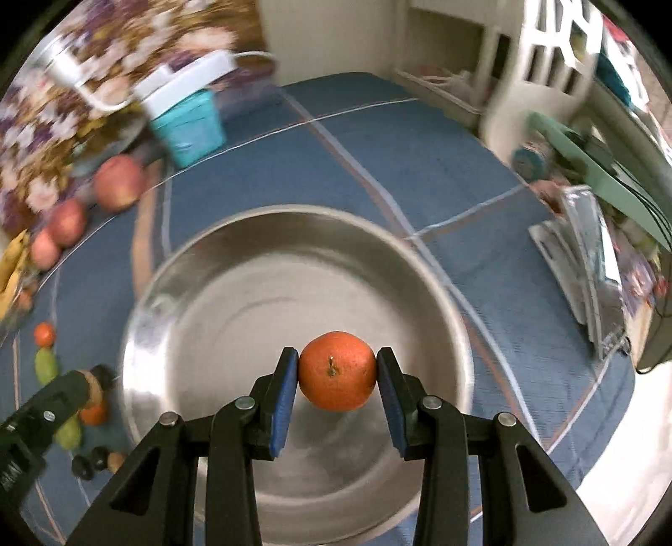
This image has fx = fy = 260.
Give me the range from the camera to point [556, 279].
Approx. 184 millimetres
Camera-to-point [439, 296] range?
Approx. 149 millimetres
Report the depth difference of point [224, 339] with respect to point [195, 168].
Approx. -83 millimetres
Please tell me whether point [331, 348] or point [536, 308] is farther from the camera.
Point [536, 308]
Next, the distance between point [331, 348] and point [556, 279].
Approx. 234 millimetres
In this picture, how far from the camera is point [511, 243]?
Approx. 202 millimetres
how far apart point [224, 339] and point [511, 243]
Approx. 265 millimetres
